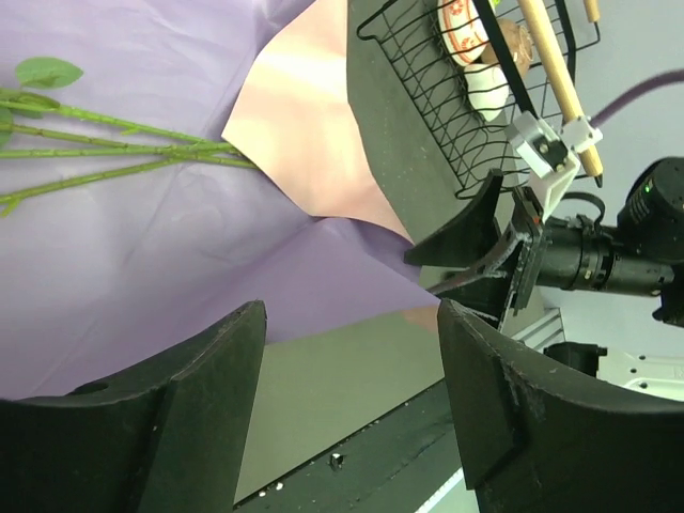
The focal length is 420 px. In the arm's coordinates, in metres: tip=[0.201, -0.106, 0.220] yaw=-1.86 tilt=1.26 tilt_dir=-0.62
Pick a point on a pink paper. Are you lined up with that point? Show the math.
Pink paper: pixel (293, 123)
Where the gripper would land if it went straight down: (146, 336)
Error right in the image ≈ 0.114 m
Error up in the image ≈ 0.216 m
Image right, in the arm's axes = (cos(yaw), sin(yaw)) = (cos(-1.86), sin(-1.86)) = (-0.285, -0.958)
Image up, in the arm's axes = (-sin(yaw), cos(yaw)) = (0.958, -0.285)
Move = error right × image right + error up × image up = 0.114 × (-0.285, -0.958) + 0.216 × (0.958, -0.285) = (0.174, -0.171) m
New position = tip + move = (0.201, -0.106) + (0.174, -0.171) = (0.375, -0.277) m
Length of the move = √(0.174² + (-0.171)²) = 0.244 m
Lined up (within 0.02 m)? 0.244 ≥ 0.02, so no
